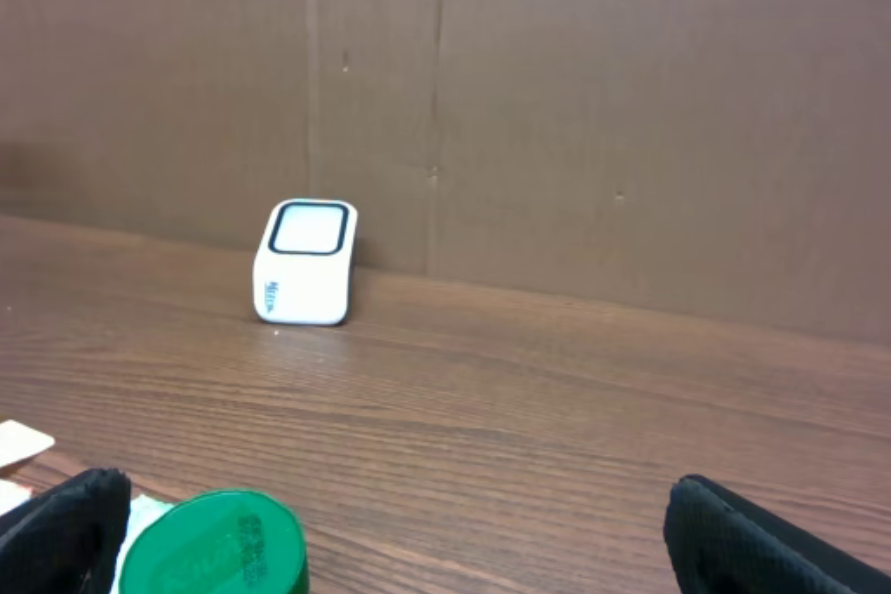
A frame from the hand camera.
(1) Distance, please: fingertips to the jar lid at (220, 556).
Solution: roughly 0.144 m
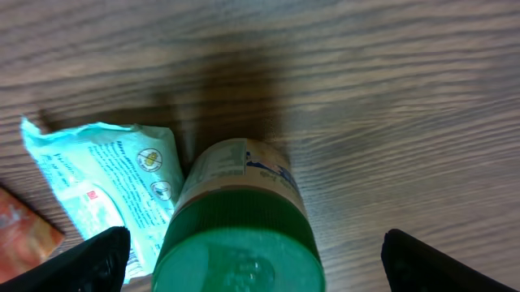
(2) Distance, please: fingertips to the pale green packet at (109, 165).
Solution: roughly 0.091 m
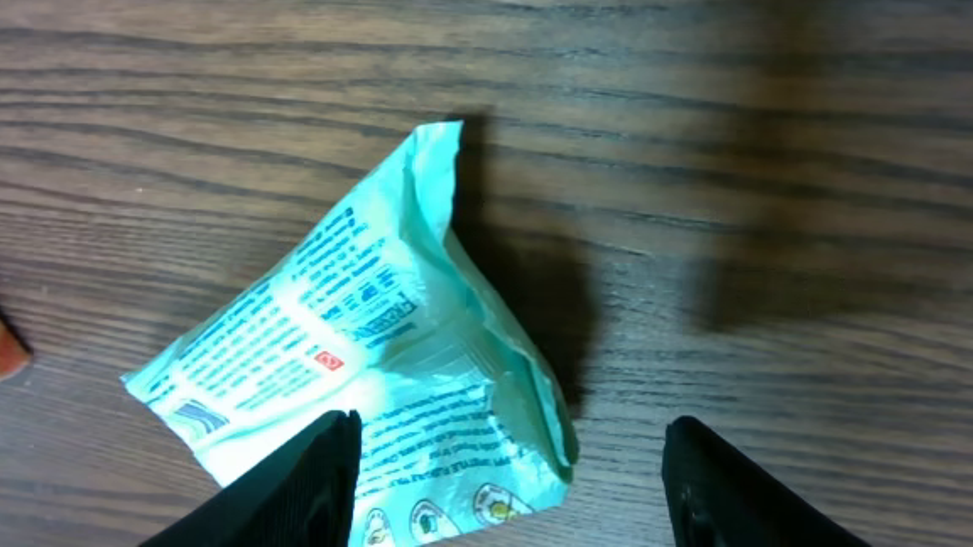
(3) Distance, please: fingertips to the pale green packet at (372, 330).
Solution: roughly 0.033 m
